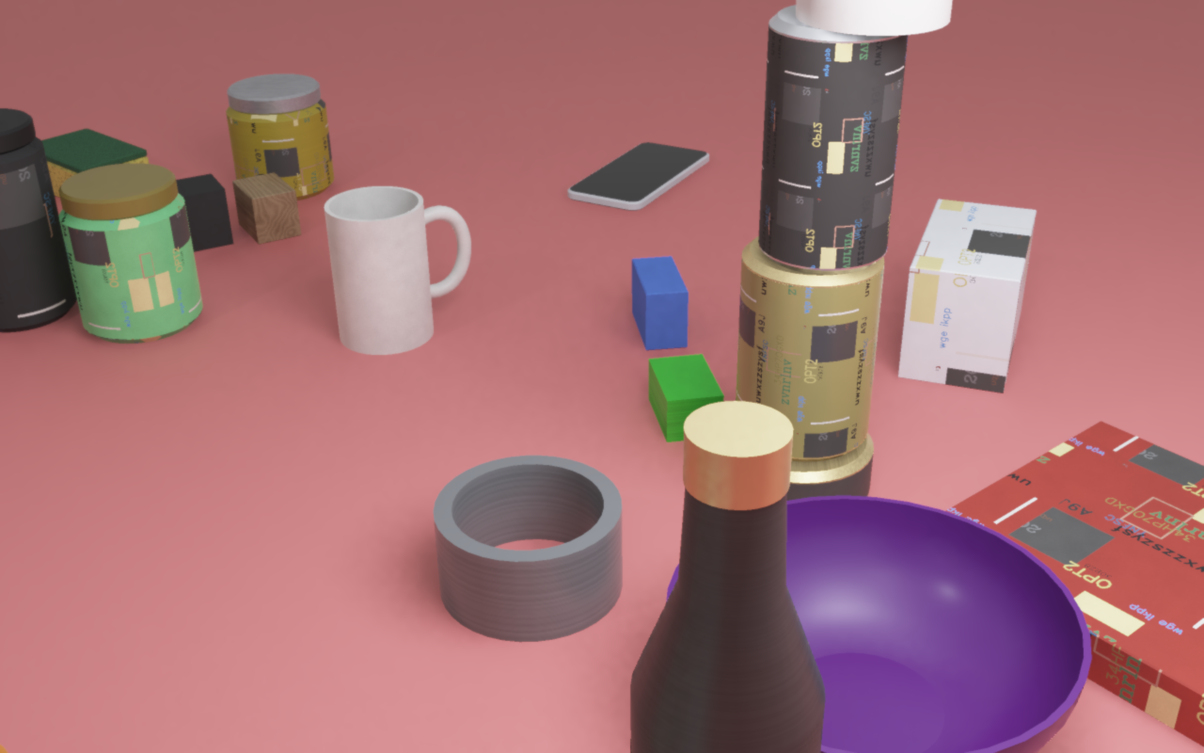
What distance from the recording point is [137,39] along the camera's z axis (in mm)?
1683

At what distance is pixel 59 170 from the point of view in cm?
115.8

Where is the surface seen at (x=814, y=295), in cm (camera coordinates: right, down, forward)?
(10.6, -4.1, 66.1)

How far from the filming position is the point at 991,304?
821mm

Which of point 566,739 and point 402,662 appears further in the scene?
point 402,662

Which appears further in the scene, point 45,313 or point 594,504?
point 45,313

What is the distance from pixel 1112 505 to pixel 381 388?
451 millimetres

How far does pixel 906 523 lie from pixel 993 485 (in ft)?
0.30

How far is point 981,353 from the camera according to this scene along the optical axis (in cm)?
83.8

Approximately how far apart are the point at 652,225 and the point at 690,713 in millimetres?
758

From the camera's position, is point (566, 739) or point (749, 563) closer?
point (749, 563)

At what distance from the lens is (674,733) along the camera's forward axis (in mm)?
386

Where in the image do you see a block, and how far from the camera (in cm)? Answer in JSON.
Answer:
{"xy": [266, 208], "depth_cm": 107.0}

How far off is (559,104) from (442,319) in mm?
529

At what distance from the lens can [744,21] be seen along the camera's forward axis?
1725 mm

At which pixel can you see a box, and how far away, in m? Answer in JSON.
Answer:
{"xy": [659, 303], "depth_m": 0.889}

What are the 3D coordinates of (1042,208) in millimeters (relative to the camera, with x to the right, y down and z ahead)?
(378, -144, 1129)

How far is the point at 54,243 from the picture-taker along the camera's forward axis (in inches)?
36.87

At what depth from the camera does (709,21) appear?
5.668 ft
